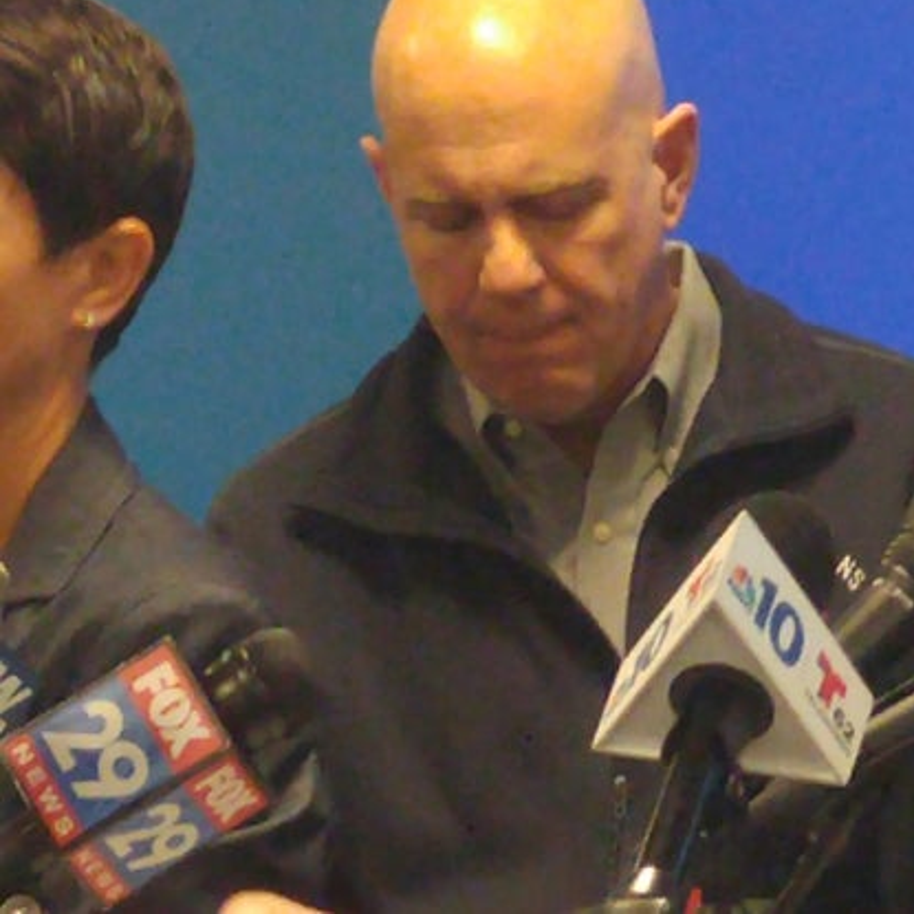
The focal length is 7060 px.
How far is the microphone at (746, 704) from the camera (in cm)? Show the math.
Edges: (798, 501), (584, 912)
True span across the line of sight ≈ 16.8 cm
Apparent span = √((798 - 584)² + (912 - 501)²) = 463 px
Depth = focal length × true span / apparent span = 7060 × 16.8 / 463 = 256.2 cm
